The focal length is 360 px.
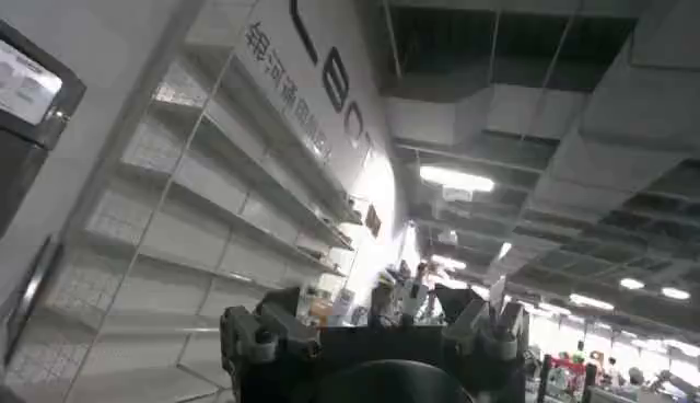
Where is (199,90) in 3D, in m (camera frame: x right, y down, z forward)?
(-0.858, -0.654, 1.998)

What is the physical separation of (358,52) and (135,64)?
3132 millimetres

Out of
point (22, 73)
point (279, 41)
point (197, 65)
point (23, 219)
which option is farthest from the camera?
point (279, 41)

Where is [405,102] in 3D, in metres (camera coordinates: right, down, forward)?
(0.761, -1.584, 5.415)

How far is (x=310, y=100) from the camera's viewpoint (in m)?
3.499

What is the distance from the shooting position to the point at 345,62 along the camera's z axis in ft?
13.308

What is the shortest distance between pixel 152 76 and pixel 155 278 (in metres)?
1.099

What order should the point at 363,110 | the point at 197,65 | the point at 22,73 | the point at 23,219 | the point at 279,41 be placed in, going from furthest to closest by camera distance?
the point at 363,110, the point at 279,41, the point at 197,65, the point at 23,219, the point at 22,73

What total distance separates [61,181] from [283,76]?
1889mm

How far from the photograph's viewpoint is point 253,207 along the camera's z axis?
9.517 ft

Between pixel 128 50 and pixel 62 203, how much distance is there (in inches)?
29.08

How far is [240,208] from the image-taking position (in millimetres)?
2746

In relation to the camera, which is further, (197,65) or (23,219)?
(197,65)

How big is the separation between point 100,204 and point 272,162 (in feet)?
4.958

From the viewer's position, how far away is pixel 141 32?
1.688m

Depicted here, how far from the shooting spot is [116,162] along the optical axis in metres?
1.595

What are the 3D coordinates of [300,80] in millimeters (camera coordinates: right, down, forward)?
(-483, -1141, 3230)

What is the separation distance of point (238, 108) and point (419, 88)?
3.598m

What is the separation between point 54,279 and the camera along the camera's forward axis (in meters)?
1.458

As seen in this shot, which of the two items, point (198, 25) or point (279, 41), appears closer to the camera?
point (198, 25)

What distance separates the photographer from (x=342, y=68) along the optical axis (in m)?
4.032

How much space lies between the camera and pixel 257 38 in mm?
2534

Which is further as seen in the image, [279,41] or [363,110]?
[363,110]
